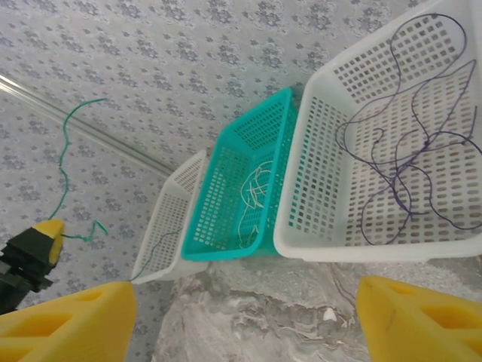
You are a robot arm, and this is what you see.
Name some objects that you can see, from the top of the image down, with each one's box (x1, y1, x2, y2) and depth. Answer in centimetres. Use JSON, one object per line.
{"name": "white plastic basket", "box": [274, 0, 482, 262], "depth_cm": 47.0}
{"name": "purple string", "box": [335, 14, 482, 245], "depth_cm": 42.8}
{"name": "teal plastic basket", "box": [182, 88, 297, 262], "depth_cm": 68.1}
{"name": "white plastic basket", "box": [131, 150, 208, 284], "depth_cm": 84.9}
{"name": "white string", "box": [237, 161, 273, 249], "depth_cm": 69.5}

